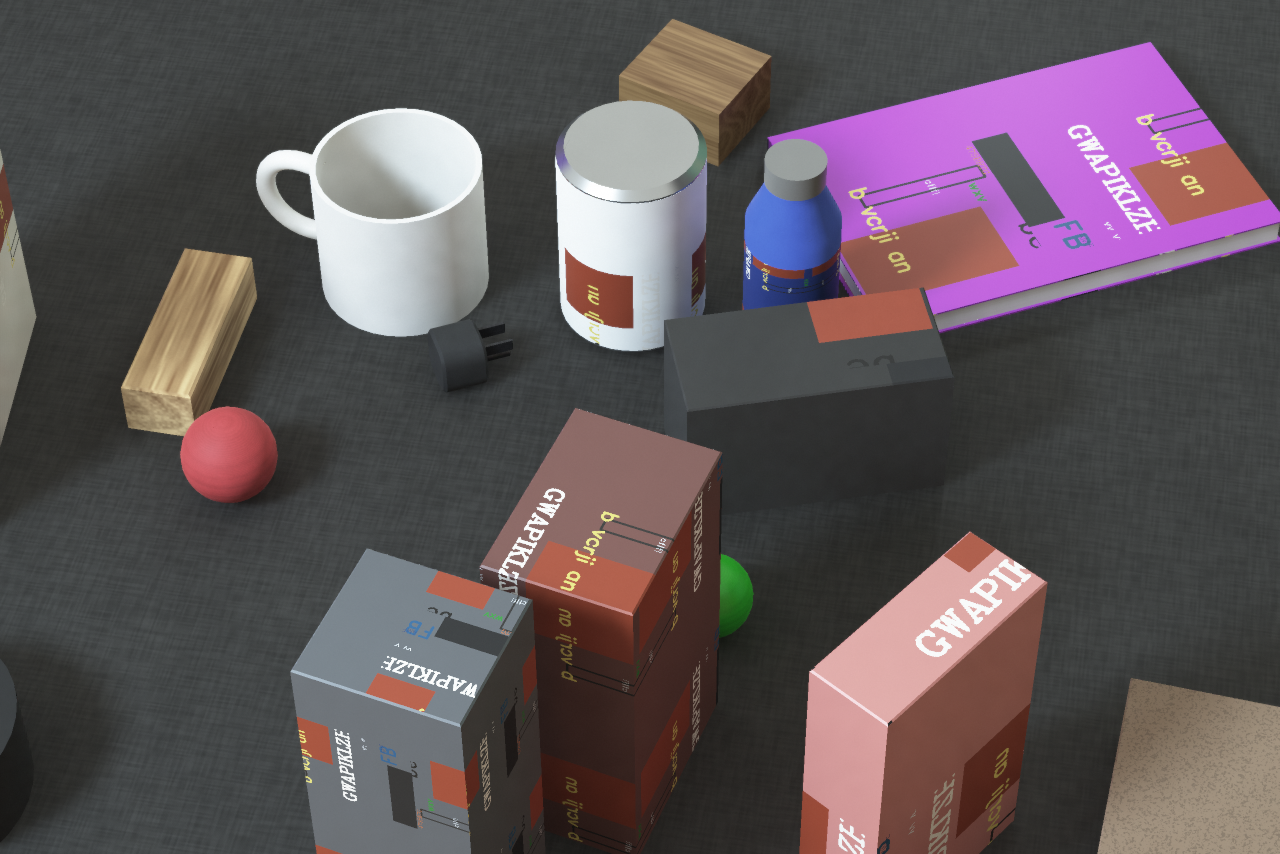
Report the point-to-point distance between the surface at x=701, y=687 and the box located at x=925, y=713. Answer: 0.17 m.
the depth at the ball located at x=229, y=454? Answer: 1.41 m.
From where this photo was taken, how far away is the bottle located at x=792, y=230? Answer: 1.43 m.
Compare the mug located at x=393, y=255 with the box located at x=925, y=713: which one is closer to the camera? Answer: The box.
Tell me the distance between the camera and the surface at x=18, y=256. Answer: 1.49 m.
